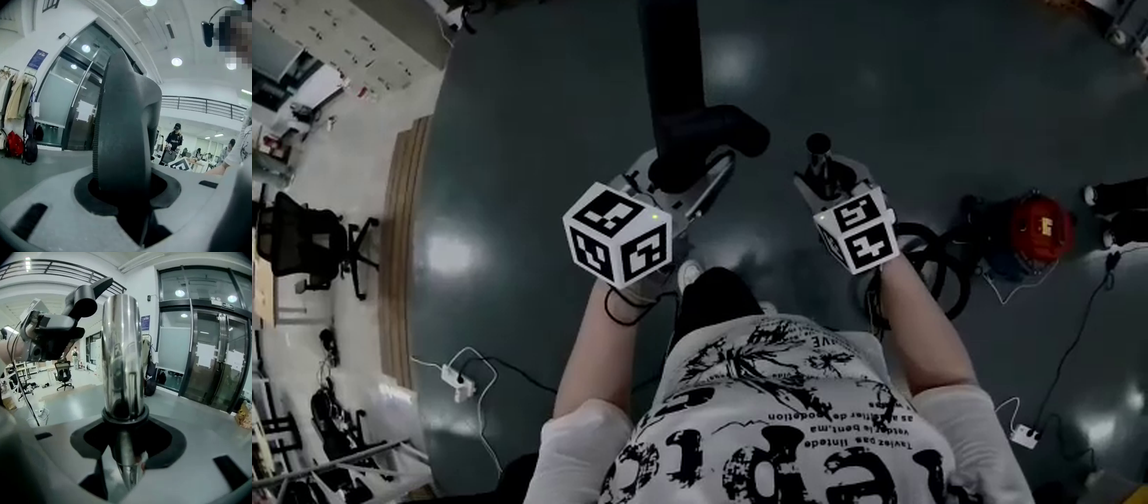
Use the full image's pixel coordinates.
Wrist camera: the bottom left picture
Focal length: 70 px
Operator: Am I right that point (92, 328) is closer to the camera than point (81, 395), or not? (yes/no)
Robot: No
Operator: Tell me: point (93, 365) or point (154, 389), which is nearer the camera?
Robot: Point (154, 389)
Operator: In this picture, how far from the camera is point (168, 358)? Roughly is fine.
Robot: 6ft
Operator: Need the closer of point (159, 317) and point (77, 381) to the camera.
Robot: Point (159, 317)
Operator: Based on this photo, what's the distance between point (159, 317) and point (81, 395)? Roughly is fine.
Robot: 10ft
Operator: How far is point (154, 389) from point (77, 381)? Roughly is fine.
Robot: 10ft
